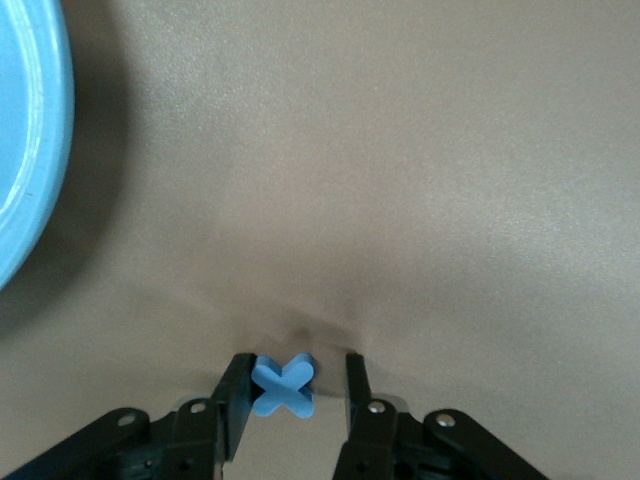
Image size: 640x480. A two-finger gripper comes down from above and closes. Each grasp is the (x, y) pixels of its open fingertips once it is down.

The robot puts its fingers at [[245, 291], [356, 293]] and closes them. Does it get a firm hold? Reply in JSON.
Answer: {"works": false, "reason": "misses"}

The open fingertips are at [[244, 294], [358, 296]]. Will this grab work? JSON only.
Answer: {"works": false, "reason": "misses"}

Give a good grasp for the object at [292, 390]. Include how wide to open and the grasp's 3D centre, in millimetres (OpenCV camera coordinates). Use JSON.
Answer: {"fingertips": [[231, 384], [340, 382]], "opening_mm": 43, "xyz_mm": [-15, 56, 154]}

